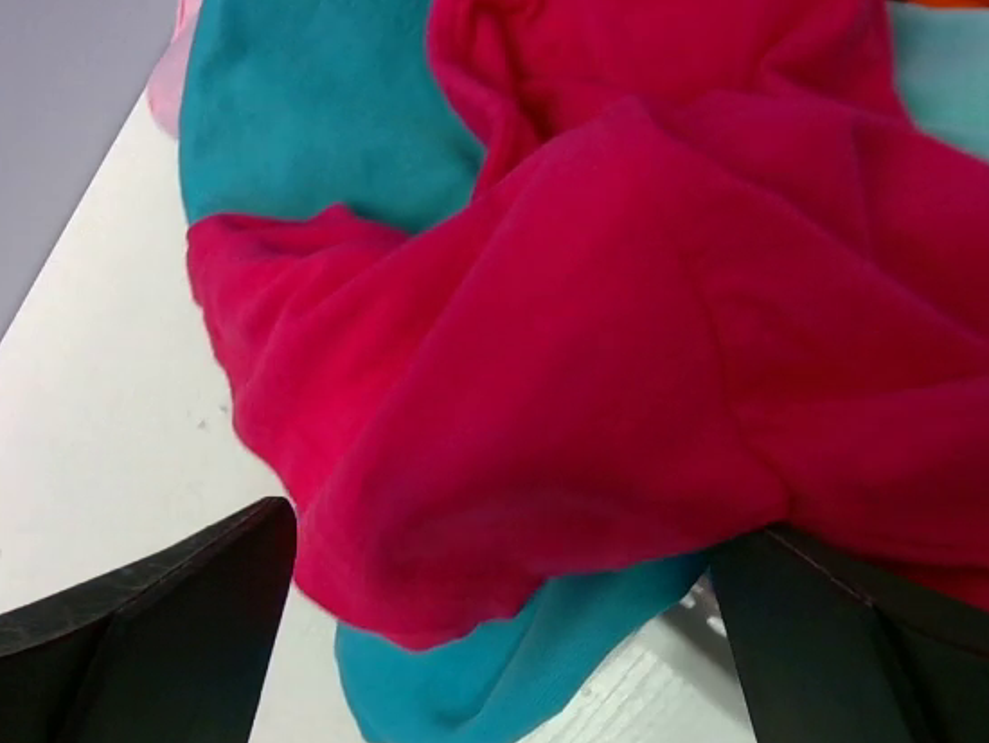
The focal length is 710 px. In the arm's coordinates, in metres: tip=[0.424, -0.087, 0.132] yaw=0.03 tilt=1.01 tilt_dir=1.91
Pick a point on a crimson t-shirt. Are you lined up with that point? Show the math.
Crimson t-shirt: pixel (650, 310)
Where the gripper would land if lowered vertically: (487, 504)
Offset right in the image ≈ 0.037 m
Offset up in the image ≈ 0.037 m
Image right, in the arm's axes = (cos(yaw), sin(yaw)) = (cos(0.03), sin(0.03)) = (1.000, 0.030)
Image up, in the arm's axes = (-sin(yaw), cos(yaw)) = (-0.030, 1.000)
Move = offset right × image right + offset up × image up = 0.037 × (1.000, 0.030) + 0.037 × (-0.030, 1.000) = (0.036, 0.038) m
New position = tip + move = (0.424, -0.087) + (0.036, 0.038) = (0.460, -0.049) m
Length of the move = √(0.036² + 0.038²) = 0.052 m
Lined up (within 0.02 m)? 0.052 ≥ 0.02, so no
